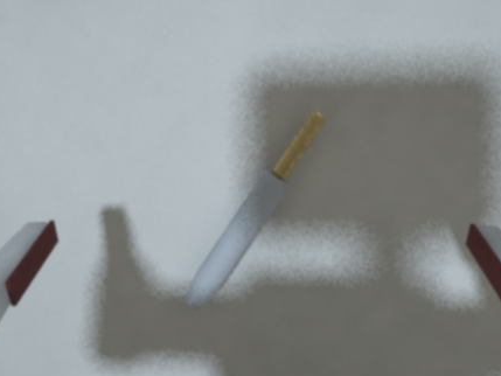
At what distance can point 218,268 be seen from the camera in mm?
114

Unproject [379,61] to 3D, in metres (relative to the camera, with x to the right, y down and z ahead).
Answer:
(0.031, -0.031, 0.113)

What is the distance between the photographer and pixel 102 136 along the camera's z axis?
12.4 centimetres

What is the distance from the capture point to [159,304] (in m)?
0.124

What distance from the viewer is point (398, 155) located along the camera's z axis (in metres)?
0.113

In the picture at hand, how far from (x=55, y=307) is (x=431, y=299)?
0.312ft

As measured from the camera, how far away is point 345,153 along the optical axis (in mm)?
115

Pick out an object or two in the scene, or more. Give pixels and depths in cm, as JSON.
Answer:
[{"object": "plug", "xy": [250, 218], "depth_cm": 11.2}]

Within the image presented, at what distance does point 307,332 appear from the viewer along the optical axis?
119mm

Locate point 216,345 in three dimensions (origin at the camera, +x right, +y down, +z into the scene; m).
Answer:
(-0.008, 0.039, 0.123)

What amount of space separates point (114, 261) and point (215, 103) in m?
0.048

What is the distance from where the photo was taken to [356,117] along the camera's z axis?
0.375 feet

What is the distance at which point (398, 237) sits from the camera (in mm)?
115
